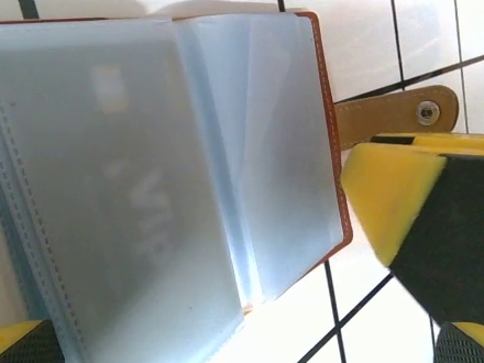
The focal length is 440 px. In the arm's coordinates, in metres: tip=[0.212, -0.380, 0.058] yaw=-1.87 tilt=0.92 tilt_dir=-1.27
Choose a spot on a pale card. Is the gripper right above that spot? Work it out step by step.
Pale card: at (129, 204)
Going straight down, the gripper lands at: (160, 313)
Gap right in the picture ≈ -0.009 m
Gap up in the picture ≈ 0.029 m
Picture right, in the arm's axes = (cos(yaw), sin(yaw)) = (cos(-1.87), sin(-1.87)) = (-0.295, -0.956)
Picture up, in the arm's axes = (-sin(yaw), cos(yaw)) = (0.956, -0.295)
Move = gap right × picture right + gap up × picture up = -0.009 × (-0.295, -0.956) + 0.029 × (0.956, -0.295) = (0.030, 0.000) m
Target = tip + move = (0.212, -0.380) + (0.030, 0.000) = (0.242, -0.380) m
Distance to move = √(0.030² + 0.000²) = 0.030 m
Lined up (within 0.02 m)? 0.030 ≥ 0.02, so no
